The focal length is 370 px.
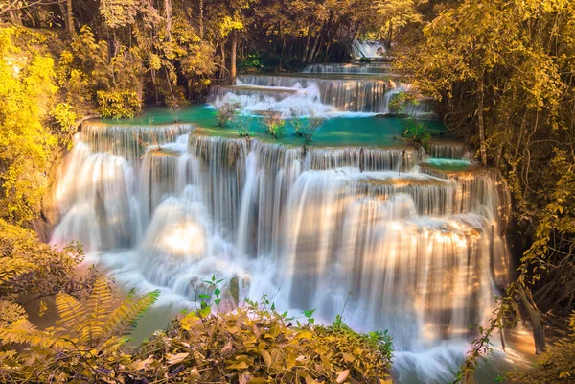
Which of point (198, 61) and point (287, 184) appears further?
point (198, 61)

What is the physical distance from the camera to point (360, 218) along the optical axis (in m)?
7.89

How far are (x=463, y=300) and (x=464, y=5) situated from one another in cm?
541

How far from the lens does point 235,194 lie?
994cm

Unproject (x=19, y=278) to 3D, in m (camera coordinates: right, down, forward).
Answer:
(-4.04, 1.31, 5.58)

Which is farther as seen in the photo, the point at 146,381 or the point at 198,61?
the point at 198,61

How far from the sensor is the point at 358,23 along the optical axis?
1966cm

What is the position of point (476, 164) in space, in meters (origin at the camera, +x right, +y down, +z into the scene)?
(4.36, -0.63, 8.53)

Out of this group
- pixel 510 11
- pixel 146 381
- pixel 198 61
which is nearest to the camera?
pixel 146 381

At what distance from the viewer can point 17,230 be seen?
737cm

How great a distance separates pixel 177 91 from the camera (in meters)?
15.8

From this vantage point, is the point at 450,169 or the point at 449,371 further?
the point at 450,169

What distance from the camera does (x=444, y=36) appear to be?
677 cm

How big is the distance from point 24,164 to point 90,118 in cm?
310

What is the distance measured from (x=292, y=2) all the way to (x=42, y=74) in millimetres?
11320

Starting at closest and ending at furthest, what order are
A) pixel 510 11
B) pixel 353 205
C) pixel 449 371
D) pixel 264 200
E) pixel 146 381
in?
pixel 146 381
pixel 510 11
pixel 449 371
pixel 353 205
pixel 264 200

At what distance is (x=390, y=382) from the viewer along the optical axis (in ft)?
6.93

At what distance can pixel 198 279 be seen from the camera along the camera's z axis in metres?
8.83

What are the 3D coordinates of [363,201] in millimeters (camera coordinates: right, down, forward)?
(1622, 194, 7879)

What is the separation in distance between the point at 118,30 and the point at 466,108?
11.9 meters

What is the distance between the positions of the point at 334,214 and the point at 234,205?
10.0 feet

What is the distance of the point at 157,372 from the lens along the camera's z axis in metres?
1.86

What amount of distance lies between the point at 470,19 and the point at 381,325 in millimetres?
5711
